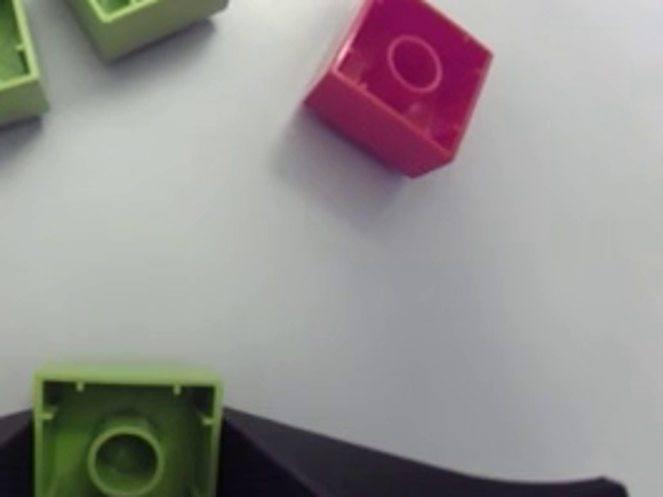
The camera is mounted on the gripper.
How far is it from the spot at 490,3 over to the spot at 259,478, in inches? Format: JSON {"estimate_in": 6}
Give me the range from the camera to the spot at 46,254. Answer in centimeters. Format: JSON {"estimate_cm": 11}
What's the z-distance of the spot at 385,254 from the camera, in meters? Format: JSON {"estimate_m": 0.13}
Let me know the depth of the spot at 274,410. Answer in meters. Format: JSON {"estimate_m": 0.12}
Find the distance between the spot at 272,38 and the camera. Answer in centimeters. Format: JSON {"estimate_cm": 13}
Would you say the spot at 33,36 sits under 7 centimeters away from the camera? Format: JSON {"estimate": false}
